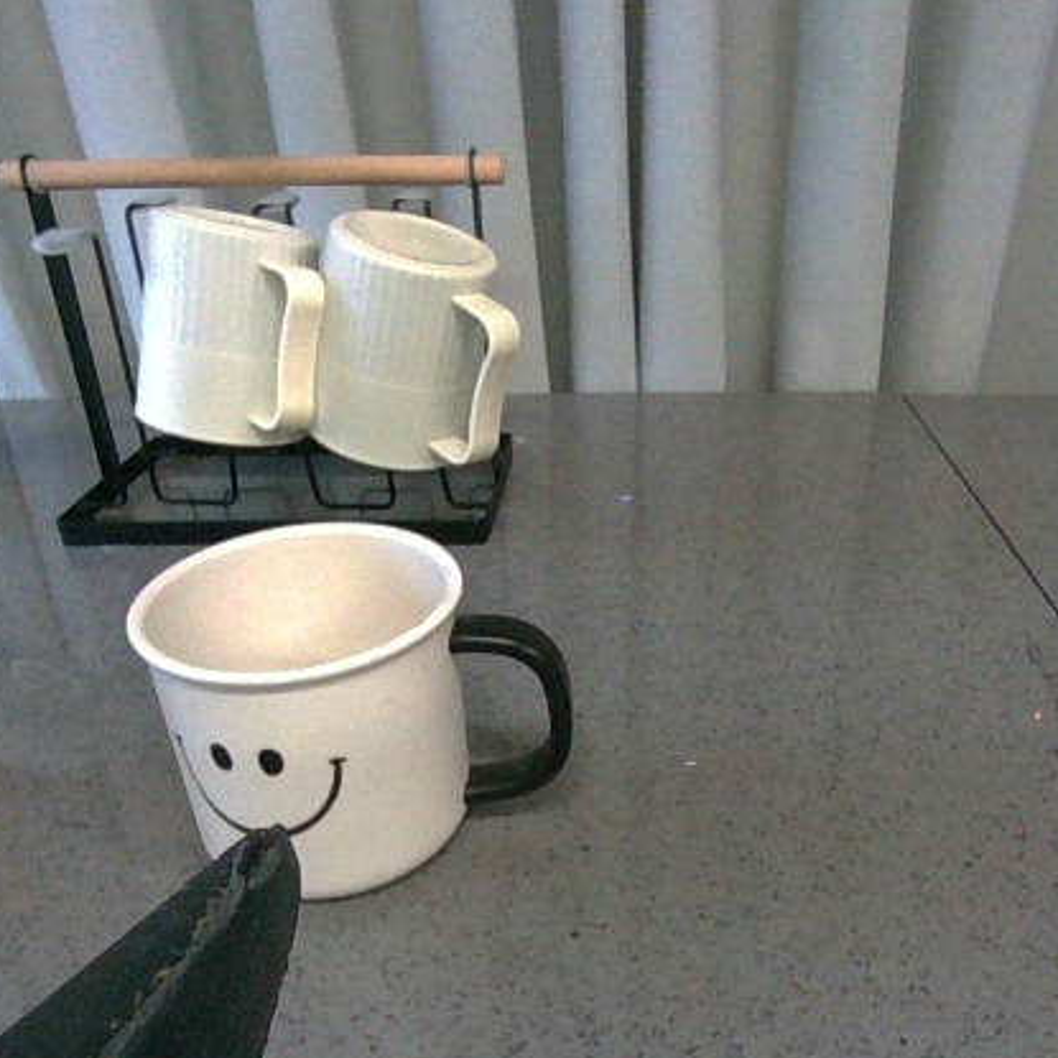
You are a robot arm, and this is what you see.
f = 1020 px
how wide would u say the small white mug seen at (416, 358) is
Approx. 9.1 centimetres
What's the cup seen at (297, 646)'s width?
Approx. 11.0 centimetres
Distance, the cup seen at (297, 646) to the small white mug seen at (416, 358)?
Approx. 16.6 centimetres
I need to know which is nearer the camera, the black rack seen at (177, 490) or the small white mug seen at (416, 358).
The small white mug
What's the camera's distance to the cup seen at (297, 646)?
Approx. 35.1 centimetres
